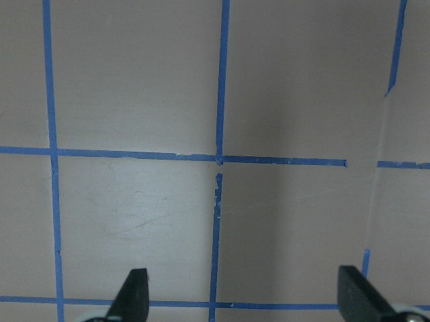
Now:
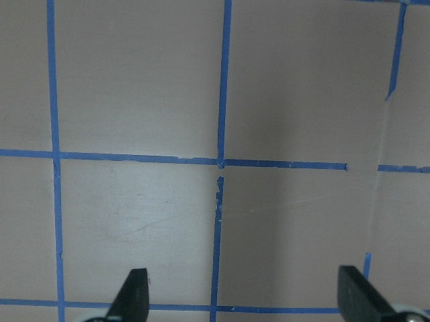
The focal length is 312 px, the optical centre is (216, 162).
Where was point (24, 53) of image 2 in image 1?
[20, 49]
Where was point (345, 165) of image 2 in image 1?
[344, 161]
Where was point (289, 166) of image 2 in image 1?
[288, 162]
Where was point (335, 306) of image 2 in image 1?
[335, 302]
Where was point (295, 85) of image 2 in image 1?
[295, 81]
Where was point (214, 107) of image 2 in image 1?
[213, 103]
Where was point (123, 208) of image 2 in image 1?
[122, 205]
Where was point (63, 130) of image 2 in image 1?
[60, 127]
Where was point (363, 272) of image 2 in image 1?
[362, 268]
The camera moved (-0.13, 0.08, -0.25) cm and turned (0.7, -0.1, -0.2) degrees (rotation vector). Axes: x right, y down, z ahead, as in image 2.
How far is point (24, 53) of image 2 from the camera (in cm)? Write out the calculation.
Match in image 1: (20, 49)
Lens distortion: small
Without the rotation = (20, 49) rotated by (-0.7, 0.1, 0.2) degrees = (22, 53)
Shift in x = 22 - 24 = -2 px, too small to triangulate
Depth by eye ~ 43.0 cm
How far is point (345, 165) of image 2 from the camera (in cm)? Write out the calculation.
Match in image 1: (344, 161)
Lens distortion: small
Without the rotation = (344, 161) rotated by (-0.7, 0.1, 0.2) degrees = (345, 165)
Shift in x = 345 - 345 = 0 px, too small to triangulate
Depth by eye ~ 47.0 cm
